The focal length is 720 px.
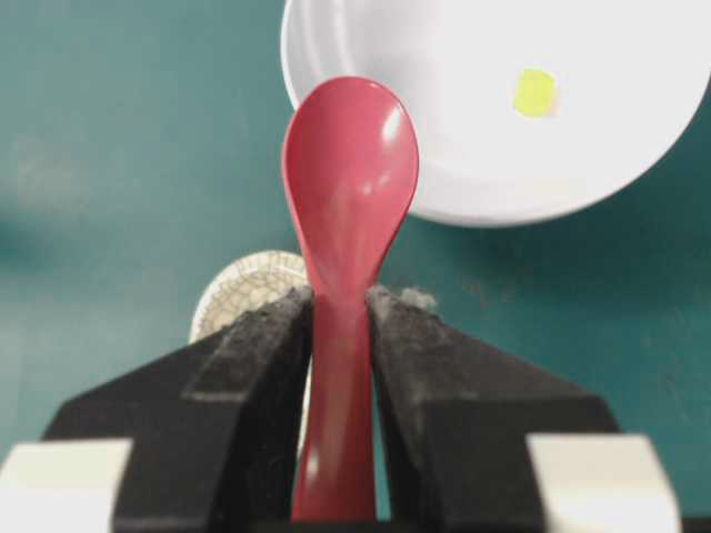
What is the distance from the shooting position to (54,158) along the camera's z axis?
1.136ft

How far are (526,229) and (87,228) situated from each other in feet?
0.650

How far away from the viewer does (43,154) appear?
348 mm

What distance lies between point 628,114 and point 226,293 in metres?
0.171

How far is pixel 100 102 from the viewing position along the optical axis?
35.2 cm

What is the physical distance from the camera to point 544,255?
0.993 feet

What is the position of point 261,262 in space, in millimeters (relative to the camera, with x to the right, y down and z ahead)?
(-35, -6, 286)

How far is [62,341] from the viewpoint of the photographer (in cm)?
32.0

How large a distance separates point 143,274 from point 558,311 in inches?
7.11

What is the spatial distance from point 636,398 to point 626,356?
0.016m

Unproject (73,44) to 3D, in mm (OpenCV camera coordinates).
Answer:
(-139, -117, 362)

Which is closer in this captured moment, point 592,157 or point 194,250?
point 592,157

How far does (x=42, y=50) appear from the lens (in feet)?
1.194

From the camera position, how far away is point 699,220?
29.7 cm

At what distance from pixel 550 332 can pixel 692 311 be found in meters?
0.056

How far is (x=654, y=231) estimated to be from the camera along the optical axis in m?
0.299

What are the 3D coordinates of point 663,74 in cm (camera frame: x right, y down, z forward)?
(11.5, -7.4, 26.5)

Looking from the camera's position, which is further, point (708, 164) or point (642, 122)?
point (708, 164)

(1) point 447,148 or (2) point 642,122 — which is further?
(1) point 447,148

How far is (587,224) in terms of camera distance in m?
0.304

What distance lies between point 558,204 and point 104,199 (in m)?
0.208
